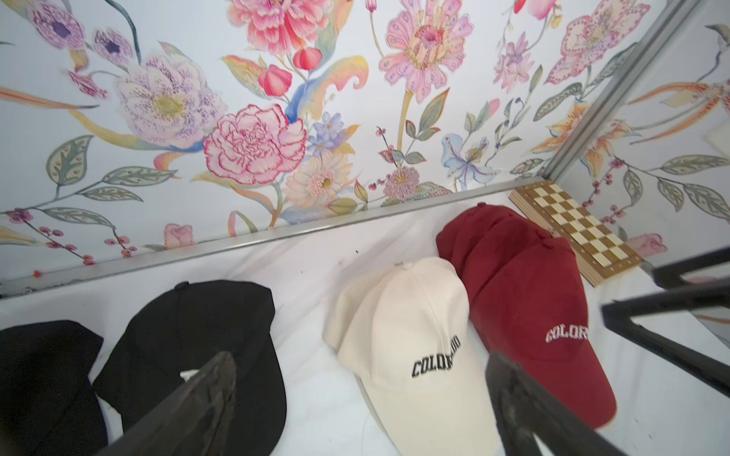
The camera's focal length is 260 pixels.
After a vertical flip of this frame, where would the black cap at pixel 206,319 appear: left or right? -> left
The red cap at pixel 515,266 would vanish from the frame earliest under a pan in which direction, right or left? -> left
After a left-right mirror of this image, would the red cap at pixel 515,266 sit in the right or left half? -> left
